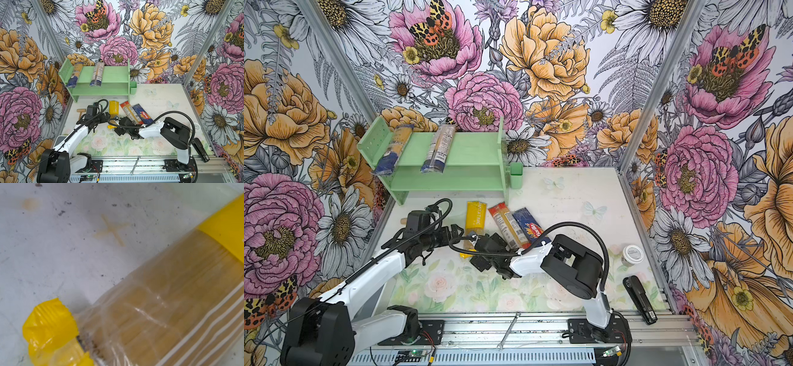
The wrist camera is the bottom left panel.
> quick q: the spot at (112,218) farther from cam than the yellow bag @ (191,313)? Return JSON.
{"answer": true}
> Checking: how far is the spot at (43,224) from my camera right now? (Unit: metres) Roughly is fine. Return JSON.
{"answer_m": 0.18}
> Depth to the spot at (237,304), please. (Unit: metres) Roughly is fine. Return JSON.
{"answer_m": 0.10}
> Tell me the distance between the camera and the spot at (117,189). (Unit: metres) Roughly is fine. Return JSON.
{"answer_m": 0.20}
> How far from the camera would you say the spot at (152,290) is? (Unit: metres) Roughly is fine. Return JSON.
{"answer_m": 0.11}
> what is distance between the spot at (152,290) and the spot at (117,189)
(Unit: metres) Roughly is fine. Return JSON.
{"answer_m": 0.12}
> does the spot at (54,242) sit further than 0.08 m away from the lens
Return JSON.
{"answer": true}
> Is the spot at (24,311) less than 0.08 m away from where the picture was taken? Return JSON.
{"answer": false}
